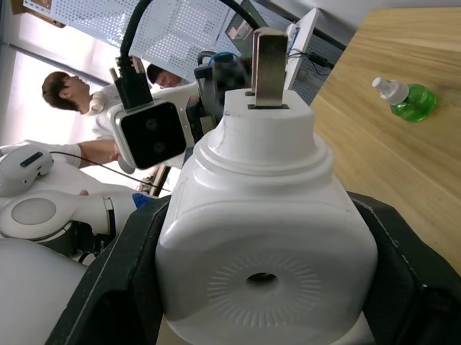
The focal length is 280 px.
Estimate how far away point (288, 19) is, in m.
1.207
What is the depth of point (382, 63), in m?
0.485
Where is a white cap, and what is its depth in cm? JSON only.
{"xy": [394, 91], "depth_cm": 35.7}
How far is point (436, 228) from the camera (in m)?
0.296
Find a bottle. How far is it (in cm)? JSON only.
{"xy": [412, 100], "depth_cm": 35.8}
